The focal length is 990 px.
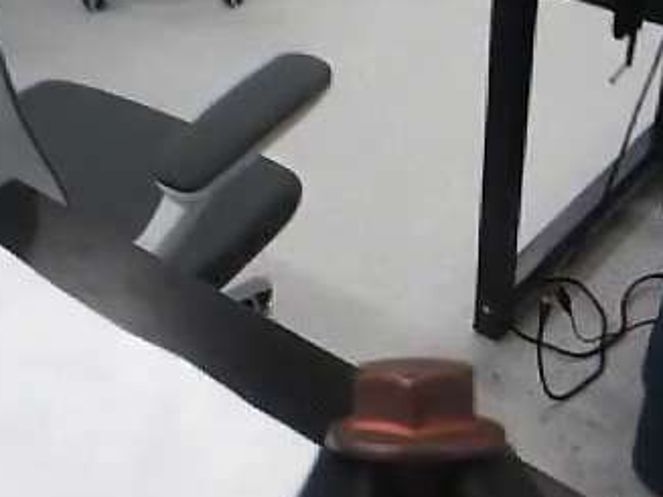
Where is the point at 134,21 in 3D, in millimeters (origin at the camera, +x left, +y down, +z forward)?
(537, -624, 2778)

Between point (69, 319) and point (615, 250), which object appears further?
point (615, 250)

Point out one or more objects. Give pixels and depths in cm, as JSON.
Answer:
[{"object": "rusty bolt", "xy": [412, 408], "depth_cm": 10.9}]

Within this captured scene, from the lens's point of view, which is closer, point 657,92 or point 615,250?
point 615,250

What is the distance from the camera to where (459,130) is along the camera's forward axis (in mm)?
2264

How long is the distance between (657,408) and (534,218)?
80.4cm

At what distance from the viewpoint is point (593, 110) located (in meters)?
2.30

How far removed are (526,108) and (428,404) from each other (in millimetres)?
1394

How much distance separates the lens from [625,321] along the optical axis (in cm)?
171.7

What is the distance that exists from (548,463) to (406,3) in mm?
1664

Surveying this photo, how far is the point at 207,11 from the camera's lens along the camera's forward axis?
2817 mm

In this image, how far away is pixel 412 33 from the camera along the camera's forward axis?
265.2 cm

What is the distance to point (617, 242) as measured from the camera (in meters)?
1.89

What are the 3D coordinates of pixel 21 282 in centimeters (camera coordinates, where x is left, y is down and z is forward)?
(23.0, 2.6, 76.5)

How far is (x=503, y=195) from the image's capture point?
1.53m

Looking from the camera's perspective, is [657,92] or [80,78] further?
[80,78]

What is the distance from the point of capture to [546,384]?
1612 millimetres

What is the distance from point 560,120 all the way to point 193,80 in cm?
91.5
